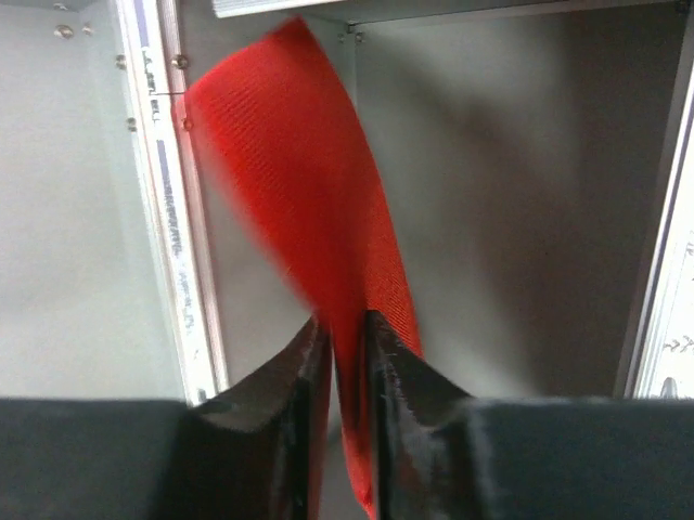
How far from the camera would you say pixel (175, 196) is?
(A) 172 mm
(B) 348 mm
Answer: (A)
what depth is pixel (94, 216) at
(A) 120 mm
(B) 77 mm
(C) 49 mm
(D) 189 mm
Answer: (D)
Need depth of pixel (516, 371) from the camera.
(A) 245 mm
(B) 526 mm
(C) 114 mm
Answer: (A)
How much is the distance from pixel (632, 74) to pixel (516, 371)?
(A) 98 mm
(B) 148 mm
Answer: (B)
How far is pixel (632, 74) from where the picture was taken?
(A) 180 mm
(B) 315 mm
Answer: (A)
